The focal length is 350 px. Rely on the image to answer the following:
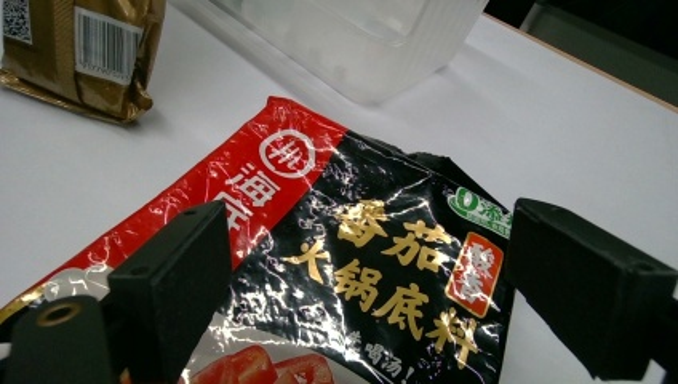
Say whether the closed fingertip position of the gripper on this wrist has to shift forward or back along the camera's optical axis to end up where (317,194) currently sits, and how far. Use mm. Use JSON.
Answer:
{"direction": "forward", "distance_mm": 42}

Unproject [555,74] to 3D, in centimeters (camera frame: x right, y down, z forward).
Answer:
(21.7, -11.8, 34.5)

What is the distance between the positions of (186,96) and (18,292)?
0.438 ft

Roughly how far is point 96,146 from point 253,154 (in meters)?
0.089

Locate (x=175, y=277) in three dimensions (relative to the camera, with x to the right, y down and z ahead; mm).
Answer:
(-30, 16, 64)

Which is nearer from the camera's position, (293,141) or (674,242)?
(293,141)

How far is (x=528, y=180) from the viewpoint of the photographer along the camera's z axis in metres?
0.231

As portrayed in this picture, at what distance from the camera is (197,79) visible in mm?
230

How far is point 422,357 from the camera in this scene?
0.116m

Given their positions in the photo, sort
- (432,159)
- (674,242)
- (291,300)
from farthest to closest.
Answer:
1. (674,242)
2. (432,159)
3. (291,300)

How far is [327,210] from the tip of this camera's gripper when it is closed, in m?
0.040

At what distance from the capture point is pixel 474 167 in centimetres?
22.9

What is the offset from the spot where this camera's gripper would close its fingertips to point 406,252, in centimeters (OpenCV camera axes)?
(1.8, 1.7, 2.5)

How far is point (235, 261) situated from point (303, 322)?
33mm

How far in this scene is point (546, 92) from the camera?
316 mm

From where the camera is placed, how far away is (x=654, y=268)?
62 millimetres

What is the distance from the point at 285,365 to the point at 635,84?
6.012 feet

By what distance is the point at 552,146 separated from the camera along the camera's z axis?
26.3 cm

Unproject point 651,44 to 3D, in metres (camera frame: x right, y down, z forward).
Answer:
(1.359, -0.642, 1.501)

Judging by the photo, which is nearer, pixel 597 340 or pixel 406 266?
pixel 597 340

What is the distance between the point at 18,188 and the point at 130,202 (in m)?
0.048

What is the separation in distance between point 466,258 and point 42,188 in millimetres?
190

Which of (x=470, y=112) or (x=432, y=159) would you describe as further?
(x=470, y=112)

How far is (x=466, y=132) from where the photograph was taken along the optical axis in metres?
0.252

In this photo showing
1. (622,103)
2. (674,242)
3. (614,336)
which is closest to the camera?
(614,336)

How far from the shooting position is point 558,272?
7.8 centimetres

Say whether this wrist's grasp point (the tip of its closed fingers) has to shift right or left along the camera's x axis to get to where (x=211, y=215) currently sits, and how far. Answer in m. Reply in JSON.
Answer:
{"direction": "left", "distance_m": 0.039}
